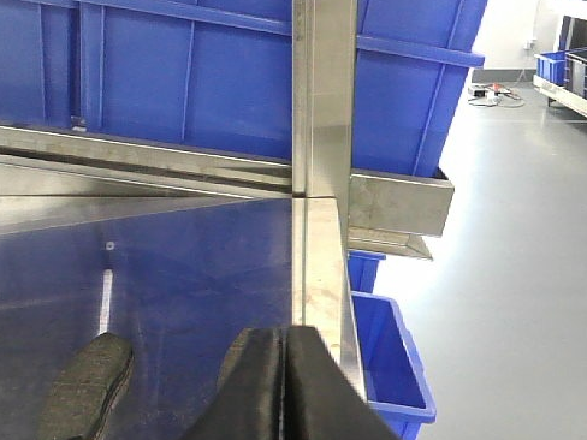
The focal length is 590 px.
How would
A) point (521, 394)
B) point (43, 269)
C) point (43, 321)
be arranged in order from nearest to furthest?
point (43, 321)
point (43, 269)
point (521, 394)

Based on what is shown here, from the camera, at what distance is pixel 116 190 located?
66.7cm

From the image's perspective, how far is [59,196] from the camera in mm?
659

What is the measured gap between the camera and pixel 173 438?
329mm

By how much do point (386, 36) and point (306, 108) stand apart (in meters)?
0.15

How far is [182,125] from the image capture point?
725mm

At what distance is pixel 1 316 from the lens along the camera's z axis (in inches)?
17.21

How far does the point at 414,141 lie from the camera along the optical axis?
2.419ft

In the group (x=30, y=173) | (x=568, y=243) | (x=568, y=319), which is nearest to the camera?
(x=30, y=173)

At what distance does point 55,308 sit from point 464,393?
1337 millimetres

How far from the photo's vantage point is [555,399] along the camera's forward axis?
1551mm

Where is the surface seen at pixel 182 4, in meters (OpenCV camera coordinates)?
(-0.121, -0.236, 0.655)

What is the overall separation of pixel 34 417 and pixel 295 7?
1.412 ft

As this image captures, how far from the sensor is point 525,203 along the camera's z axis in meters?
2.77

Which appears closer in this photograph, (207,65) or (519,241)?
(207,65)

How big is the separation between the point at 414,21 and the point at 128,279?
0.43 metres

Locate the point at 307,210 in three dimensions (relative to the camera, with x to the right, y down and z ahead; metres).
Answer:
(0.015, -0.009, 0.628)

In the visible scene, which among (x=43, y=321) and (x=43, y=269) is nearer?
(x=43, y=321)

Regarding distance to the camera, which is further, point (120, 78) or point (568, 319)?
point (568, 319)

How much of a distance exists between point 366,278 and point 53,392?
0.91m

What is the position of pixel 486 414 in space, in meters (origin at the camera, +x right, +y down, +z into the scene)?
(0.478, 0.482, 1.498)

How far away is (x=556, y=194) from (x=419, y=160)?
2.39m

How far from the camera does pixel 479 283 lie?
2094 millimetres
